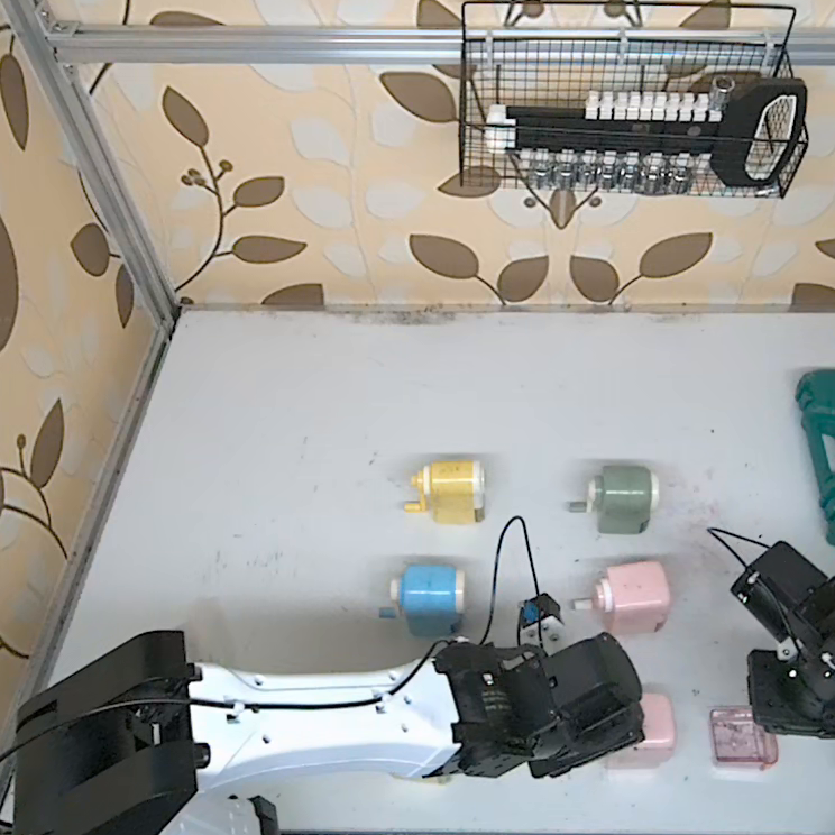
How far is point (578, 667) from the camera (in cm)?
59.9
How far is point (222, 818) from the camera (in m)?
0.580
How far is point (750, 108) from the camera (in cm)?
82.7
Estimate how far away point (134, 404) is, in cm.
118.1
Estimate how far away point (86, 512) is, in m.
1.073
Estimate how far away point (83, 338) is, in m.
1.069
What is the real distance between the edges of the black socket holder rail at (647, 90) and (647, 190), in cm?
10.8
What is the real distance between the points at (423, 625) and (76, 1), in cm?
78.7
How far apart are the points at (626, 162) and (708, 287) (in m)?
0.408
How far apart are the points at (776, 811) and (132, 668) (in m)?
0.644
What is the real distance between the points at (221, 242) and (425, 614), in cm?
63.1
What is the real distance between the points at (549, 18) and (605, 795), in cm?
82.6
